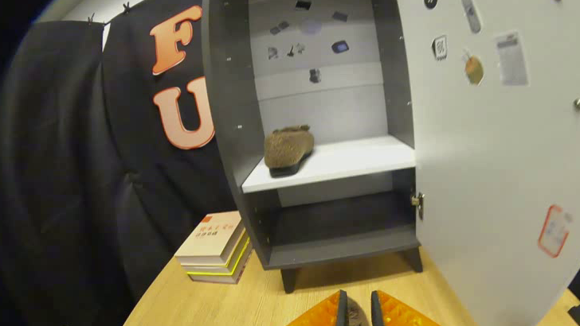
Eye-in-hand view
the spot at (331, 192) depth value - 72.1cm
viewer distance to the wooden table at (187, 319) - 47.8cm
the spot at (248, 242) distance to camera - 70.9cm
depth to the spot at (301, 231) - 58.3cm
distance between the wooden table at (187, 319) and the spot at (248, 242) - 31.0cm
